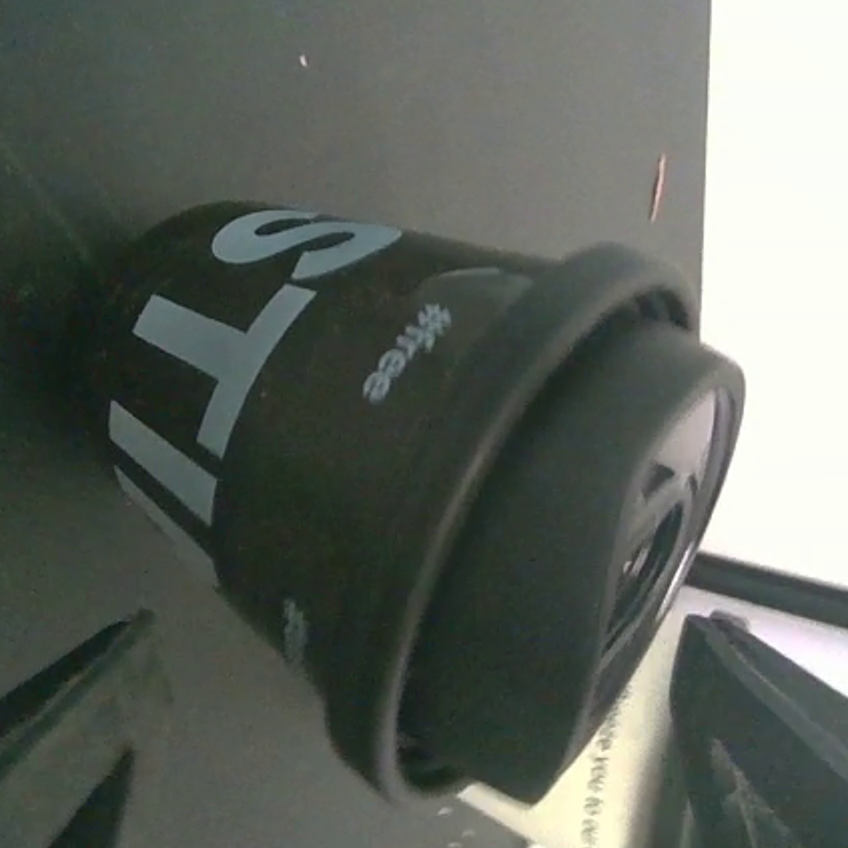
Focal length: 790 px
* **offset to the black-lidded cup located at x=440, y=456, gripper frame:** right: 2 mm / up: 30 mm / back: 1 mm
